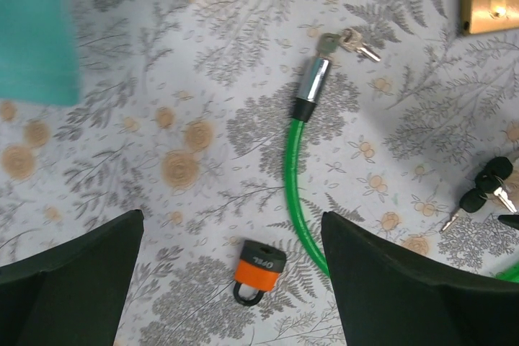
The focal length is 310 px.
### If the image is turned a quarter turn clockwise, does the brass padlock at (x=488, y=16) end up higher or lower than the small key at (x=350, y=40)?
lower

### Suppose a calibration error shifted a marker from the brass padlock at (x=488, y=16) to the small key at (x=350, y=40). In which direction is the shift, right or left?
left

